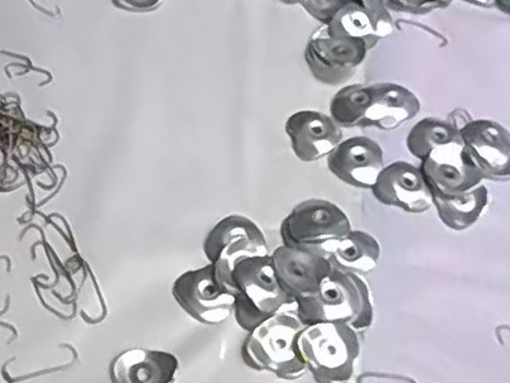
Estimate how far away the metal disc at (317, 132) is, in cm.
55.6
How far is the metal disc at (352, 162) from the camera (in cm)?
54.5
